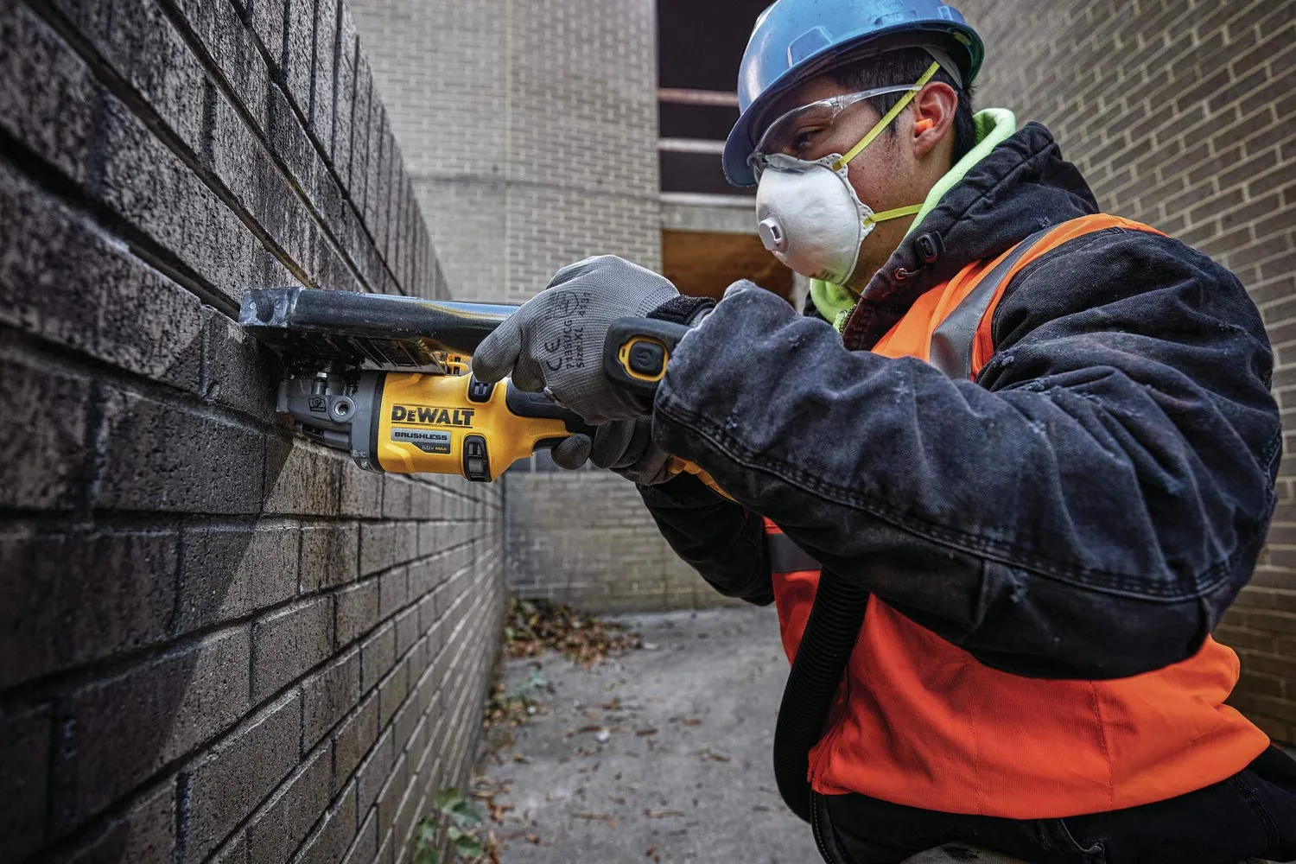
How long would the clear safety glasses lens be if I held it up to a ruler in mm? No need to be exact. Answer: 178
How much jaw opening does the black vacuum hose require in mm? No need to be exact. Answer: 40
Looking at the picture, what's the actual width of the gray work glove at (x=574, y=336) in mm? No need to be exact. Answer: 116
From the camera's point of view, is the gray work glove at (x=574, y=336) or the clear safety glasses lens farther away? Answer: clear safety glasses lens
Find the depth of the black vacuum hose. In mm, please. No need to be exact. Answer: 690
